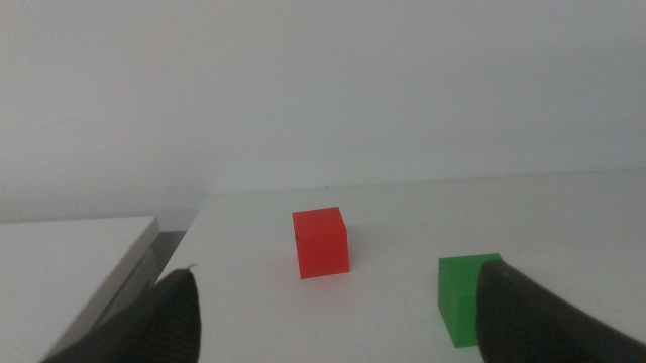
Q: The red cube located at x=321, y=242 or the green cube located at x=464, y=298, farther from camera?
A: Measured from the camera, the farther of the red cube located at x=321, y=242 and the green cube located at x=464, y=298 is the red cube.
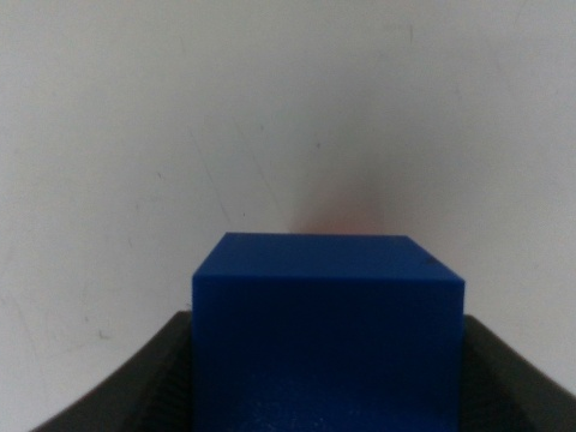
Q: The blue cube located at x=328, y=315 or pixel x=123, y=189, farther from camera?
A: Measured from the camera, the farther of the blue cube located at x=328, y=315 and pixel x=123, y=189 is pixel x=123, y=189.
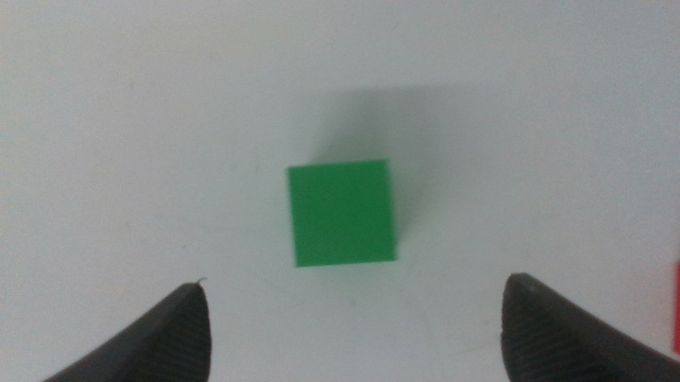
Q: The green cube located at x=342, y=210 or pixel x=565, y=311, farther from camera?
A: Measured from the camera, the farther of the green cube located at x=342, y=210 and pixel x=565, y=311 is the green cube located at x=342, y=210.
